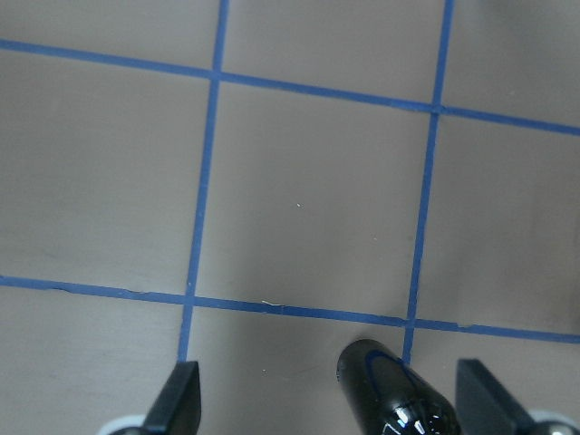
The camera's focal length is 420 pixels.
Q1. tool tip to the bottle, in tool frame
A1. Right 2.4 in, then down 3.7 in, then forward 5.6 in.

